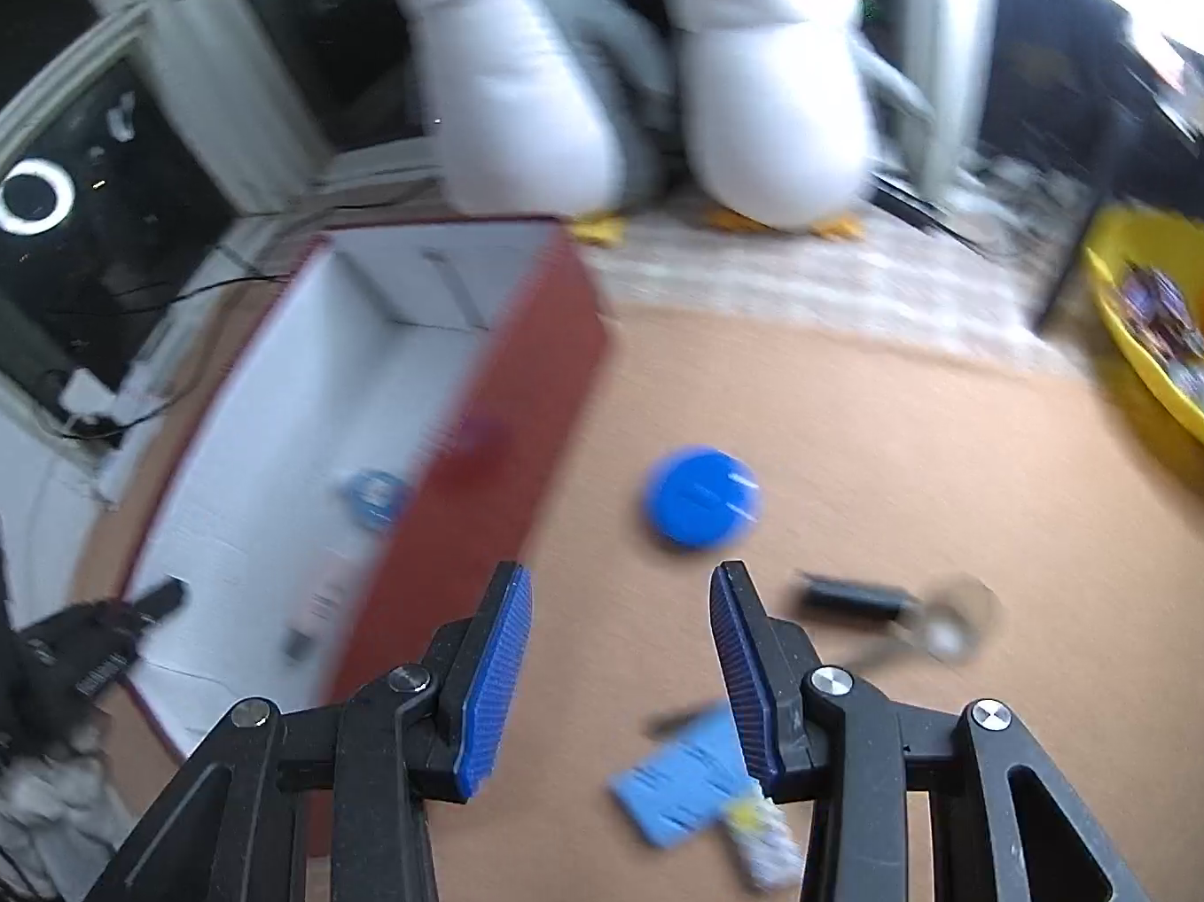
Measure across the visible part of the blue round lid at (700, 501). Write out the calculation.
Physical size ~ 5.3 cm
Opposite edges: (676, 453), (724, 549)
Size in the image = sqrt((724 - 676)**2 + (549 - 453)**2) = 107 px
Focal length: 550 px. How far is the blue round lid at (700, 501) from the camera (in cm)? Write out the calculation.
Distance from the camera = focal length * physical size / size in the image = 550 * 5.3 / 107 = 27.2 cm
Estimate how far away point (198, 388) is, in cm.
43.5
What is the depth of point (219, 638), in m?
0.27
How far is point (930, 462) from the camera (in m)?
0.25
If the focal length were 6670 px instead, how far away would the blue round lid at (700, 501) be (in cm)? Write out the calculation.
Distance from the camera = focal length * physical size / size in the image = 6670 * 5.3 / 107 = 330.4 cm
